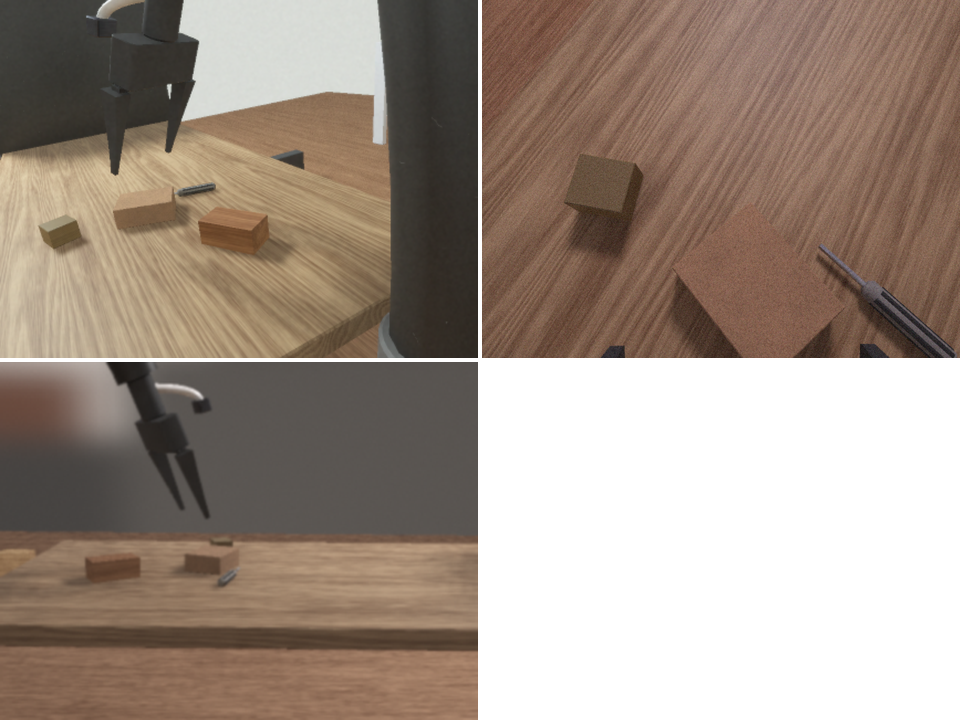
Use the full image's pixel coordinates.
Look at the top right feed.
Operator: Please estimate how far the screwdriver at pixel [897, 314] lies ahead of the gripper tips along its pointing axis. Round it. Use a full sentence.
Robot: The axial distance from the jaws to the screwdriver at pixel [897, 314] is 8 cm.
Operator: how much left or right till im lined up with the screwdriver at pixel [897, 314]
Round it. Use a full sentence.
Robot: Lining my fingers up with the screwdriver at pixel [897, 314] takes a sideways move of 11 cm to the right.
